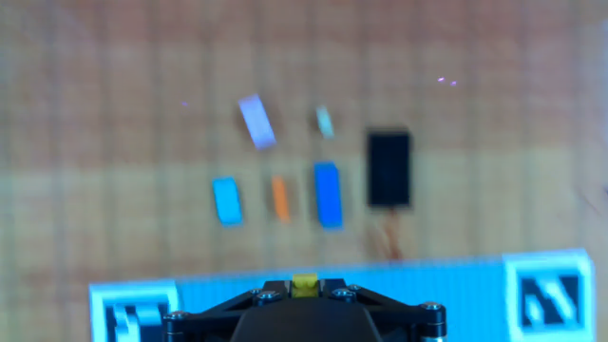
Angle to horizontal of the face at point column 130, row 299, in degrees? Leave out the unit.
3
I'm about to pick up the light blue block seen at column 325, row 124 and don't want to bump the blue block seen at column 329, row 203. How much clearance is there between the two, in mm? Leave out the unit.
20
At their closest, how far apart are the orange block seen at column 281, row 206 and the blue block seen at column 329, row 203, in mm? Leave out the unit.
22
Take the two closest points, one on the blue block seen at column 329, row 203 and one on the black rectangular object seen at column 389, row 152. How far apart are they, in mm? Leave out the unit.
21
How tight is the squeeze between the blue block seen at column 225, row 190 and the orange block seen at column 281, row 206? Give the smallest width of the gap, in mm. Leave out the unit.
26
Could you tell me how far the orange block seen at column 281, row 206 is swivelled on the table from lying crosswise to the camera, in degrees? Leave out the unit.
82
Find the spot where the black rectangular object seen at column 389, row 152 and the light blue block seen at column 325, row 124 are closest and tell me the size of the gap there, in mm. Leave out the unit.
26
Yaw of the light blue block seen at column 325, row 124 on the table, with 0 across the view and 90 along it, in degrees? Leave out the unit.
74
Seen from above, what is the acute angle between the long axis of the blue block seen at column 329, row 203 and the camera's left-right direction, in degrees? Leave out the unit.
85
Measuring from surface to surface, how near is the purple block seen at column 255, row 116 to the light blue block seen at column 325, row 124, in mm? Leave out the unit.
34
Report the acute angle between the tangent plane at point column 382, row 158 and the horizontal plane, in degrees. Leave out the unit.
2
